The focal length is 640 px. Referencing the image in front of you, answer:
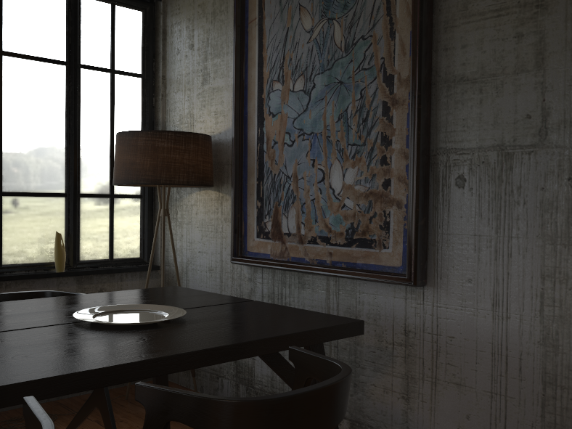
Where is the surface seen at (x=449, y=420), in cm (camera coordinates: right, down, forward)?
(91, 114, 356)

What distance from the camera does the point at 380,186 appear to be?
3828mm

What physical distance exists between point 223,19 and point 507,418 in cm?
348

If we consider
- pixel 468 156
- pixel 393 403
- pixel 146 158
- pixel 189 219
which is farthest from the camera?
pixel 189 219

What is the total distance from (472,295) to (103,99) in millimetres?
3411

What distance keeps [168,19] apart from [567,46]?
11.6ft

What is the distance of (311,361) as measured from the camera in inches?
96.5

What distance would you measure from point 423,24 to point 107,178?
2.96 metres

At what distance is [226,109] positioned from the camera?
4988 mm

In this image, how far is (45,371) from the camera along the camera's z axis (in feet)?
6.87

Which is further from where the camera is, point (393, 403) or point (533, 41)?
point (393, 403)

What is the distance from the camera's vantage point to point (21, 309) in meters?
3.25

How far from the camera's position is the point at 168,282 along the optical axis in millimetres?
5569

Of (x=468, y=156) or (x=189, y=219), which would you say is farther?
(x=189, y=219)

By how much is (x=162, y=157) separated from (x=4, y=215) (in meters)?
1.32

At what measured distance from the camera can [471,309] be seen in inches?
136

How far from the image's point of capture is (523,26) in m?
3.26

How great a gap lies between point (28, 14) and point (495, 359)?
13.4ft

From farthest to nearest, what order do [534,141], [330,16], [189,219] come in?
1. [189,219]
2. [330,16]
3. [534,141]

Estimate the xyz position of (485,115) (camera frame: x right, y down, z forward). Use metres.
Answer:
(1.05, -0.52, 3.40)

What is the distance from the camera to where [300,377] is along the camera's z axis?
8.25 feet

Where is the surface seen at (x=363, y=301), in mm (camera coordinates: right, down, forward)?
(482, 543, 4005)
